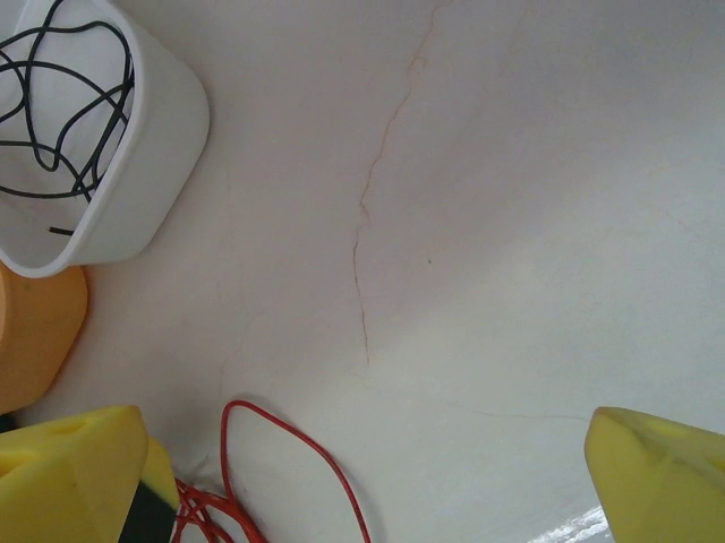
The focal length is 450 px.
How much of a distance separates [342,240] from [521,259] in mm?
94

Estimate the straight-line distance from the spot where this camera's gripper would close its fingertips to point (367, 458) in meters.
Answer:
0.164

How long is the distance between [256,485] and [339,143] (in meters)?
0.212

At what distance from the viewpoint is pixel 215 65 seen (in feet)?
0.915

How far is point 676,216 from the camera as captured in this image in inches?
7.21

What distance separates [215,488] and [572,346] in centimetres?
23.4

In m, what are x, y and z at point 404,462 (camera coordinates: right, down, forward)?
(0.024, 0.100, 0.234)

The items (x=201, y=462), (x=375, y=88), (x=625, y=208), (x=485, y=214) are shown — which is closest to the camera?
(x=625, y=208)

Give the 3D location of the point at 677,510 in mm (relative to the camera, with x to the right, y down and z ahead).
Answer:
(50, 37, 69)

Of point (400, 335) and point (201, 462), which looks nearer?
point (400, 335)

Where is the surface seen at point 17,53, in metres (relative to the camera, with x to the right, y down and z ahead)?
(-0.268, -0.170, 0.345)

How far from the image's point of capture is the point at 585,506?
199 mm

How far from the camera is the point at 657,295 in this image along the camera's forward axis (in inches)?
7.34

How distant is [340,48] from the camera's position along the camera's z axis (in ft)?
0.800

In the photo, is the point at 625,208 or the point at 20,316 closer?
the point at 625,208

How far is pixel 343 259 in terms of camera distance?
24.6 centimetres

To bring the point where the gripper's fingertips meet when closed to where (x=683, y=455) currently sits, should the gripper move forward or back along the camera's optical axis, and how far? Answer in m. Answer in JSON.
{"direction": "back", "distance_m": 0.024}

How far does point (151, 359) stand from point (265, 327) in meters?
0.101

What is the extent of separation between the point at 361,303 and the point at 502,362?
3.06 inches

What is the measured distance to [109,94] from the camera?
0.309 meters

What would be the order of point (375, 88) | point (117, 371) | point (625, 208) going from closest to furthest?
point (625, 208)
point (375, 88)
point (117, 371)

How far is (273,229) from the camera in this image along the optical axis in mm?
264

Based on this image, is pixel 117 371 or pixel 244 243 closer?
pixel 244 243

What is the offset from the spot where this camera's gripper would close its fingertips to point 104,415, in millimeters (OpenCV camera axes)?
(-50, -6, -10)

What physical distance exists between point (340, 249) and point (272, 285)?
5.0cm

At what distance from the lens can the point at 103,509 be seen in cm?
8.1

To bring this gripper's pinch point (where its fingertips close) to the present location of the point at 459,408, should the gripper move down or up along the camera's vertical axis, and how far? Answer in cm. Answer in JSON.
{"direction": "down", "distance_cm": 3.5}
